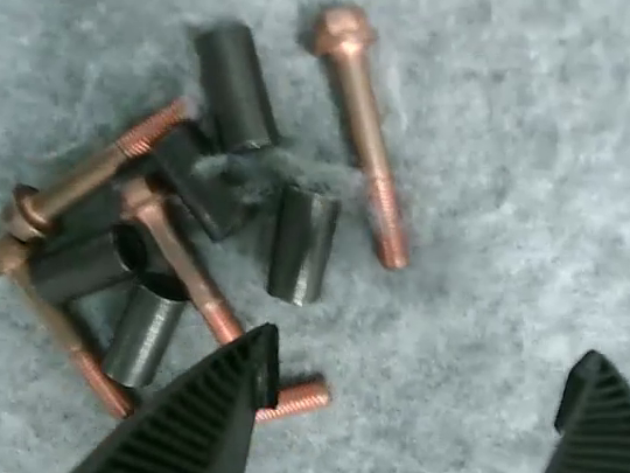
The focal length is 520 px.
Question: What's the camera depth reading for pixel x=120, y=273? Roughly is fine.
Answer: It's about 16 cm away.

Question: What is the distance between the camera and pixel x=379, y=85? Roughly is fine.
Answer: Somewhere near 16 cm.

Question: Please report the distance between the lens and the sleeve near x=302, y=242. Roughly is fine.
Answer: 15 cm from the camera.

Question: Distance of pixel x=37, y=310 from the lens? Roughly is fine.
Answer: It's 18 cm away.

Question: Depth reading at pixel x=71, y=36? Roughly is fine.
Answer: Somewhere near 17 cm.

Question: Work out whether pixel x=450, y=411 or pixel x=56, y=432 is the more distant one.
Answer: pixel x=56, y=432

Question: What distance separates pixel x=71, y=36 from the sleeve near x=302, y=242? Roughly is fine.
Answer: My estimate is 10 cm.

